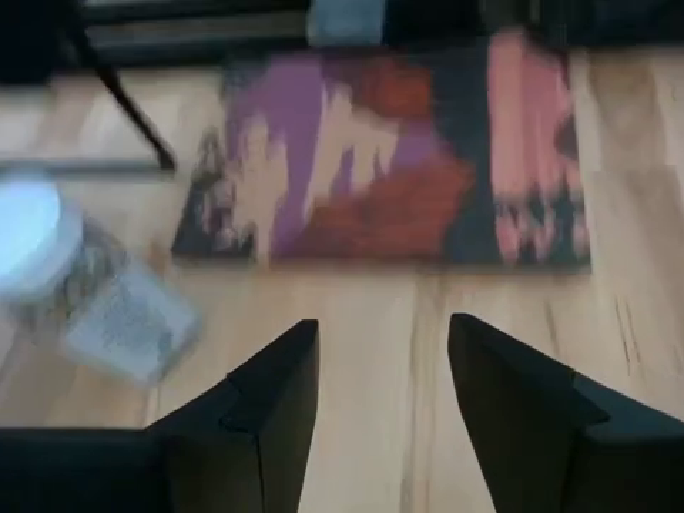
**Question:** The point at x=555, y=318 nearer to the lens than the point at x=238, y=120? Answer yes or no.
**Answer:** yes

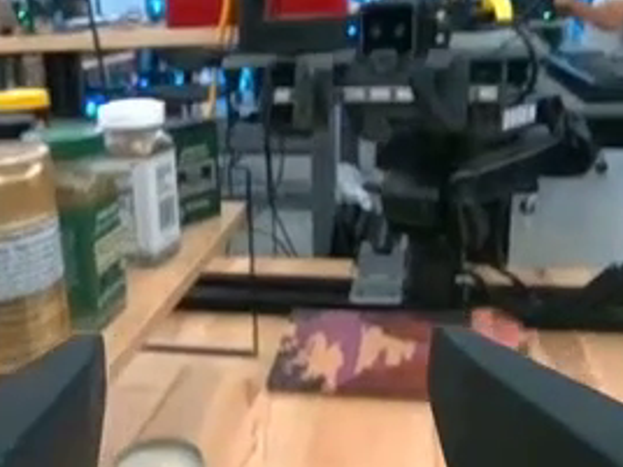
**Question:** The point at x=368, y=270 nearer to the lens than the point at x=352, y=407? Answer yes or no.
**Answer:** no

